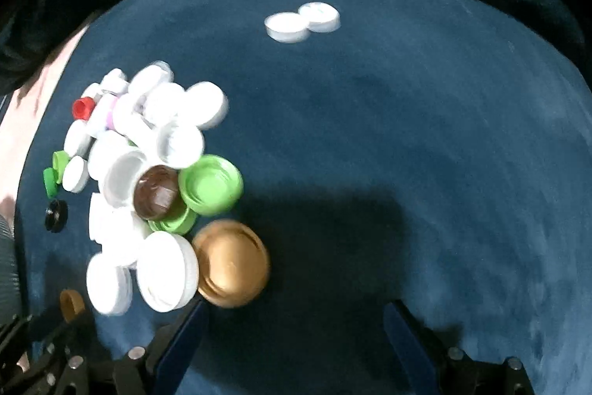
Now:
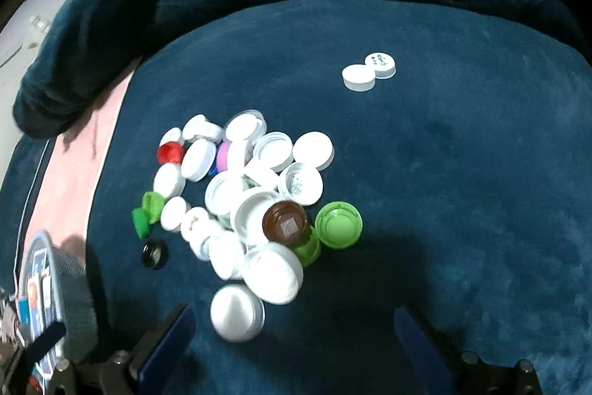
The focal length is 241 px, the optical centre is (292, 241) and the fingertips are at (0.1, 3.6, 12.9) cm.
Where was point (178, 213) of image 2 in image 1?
[76, 173]
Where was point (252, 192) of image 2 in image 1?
[122, 154]
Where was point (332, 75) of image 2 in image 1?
[258, 24]
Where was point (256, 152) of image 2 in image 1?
[144, 106]
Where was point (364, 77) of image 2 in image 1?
[293, 27]
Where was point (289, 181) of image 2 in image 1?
[164, 142]
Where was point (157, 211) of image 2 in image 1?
[61, 171]
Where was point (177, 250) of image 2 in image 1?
[73, 212]
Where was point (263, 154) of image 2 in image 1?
[147, 109]
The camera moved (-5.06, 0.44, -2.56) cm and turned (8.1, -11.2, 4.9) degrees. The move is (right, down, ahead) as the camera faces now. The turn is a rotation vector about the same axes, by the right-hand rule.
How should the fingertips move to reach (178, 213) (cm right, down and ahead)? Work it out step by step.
Match in image 1: (76, 173)
Lens distortion: too large to triangulate
Depth ≈ 19.0 cm
Right of the camera ≈ -9.8 cm
Down from the camera ≈ -2.5 cm
Offset = (right, down, depth) - fingertips = (-9.8, -2.5, 19.0) - (0.1, 3.6, 12.9) = (-9.9, -6.1, 6.1) cm
If I closed now, would that point be between the fingertips? no
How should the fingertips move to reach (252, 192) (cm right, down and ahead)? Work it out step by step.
Match in image 1: (122, 154)
Lens distortion: too large to triangulate
Depth ≈ 14.9 cm
Right of the camera = (x - centre x) × depth / focal length = (252 - 292) × 14.9 / 241 = -2.5 cm
Down from the camera = (y - centre y) × depth / focal length = (192 - 241) × 14.9 / 241 = -3.0 cm
Offset = (right, down, depth) - fingertips = (-2.5, -3.0, 14.9) - (0.1, 3.6, 12.9) = (-2.6, -6.6, 2.0) cm
If I closed now, would that point be between the fingertips? no
